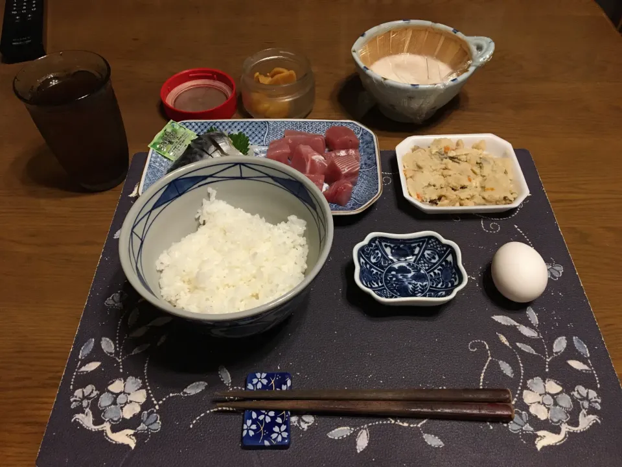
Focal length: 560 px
What is the maximum extent of the brown wooden chopstick @ (x=374, y=396)?
207 millimetres

What is the maximum extent of the blue floral pattern dish @ (x=276, y=132)?
234 millimetres

What is the maximum extent of the pair of chopsticks @ (x=384, y=402)?
209 millimetres

What is the maximum extent of the drinking glass @ (x=78, y=115)?
136 millimetres

How wide is the pair of chopsticks @ (x=384, y=402) where the fingers would close on it?
18 millimetres

